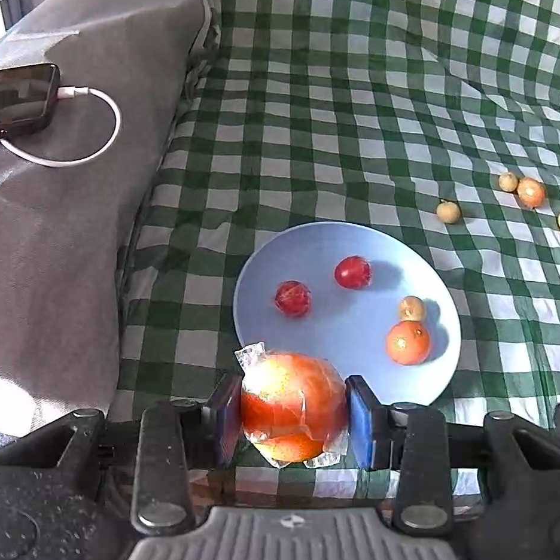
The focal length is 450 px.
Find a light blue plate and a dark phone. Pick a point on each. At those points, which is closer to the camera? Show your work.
Light blue plate: at (346, 325), depth ~ 38.1 cm
Dark phone: at (4, 103), depth ~ 24.4 cm
Depths: 24.4 < 38.1
Closer to the camera: dark phone
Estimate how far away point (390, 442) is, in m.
0.101
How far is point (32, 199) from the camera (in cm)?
24.1
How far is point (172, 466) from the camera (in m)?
0.073
